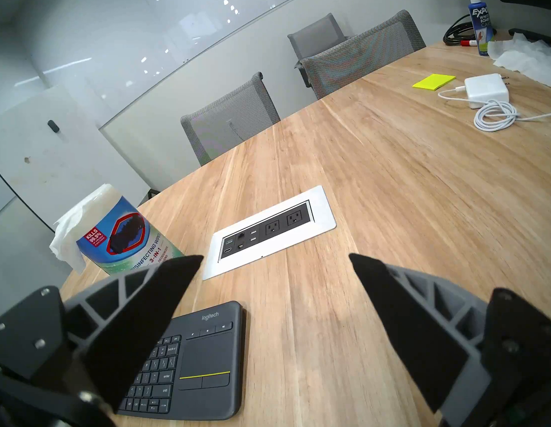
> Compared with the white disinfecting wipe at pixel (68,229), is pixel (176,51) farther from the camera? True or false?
true
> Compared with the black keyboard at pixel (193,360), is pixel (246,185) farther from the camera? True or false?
true
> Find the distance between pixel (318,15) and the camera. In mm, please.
1930 mm
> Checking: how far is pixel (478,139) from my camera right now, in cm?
33 cm
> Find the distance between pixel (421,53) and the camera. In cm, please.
70 cm
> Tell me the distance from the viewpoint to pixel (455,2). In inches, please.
26 in
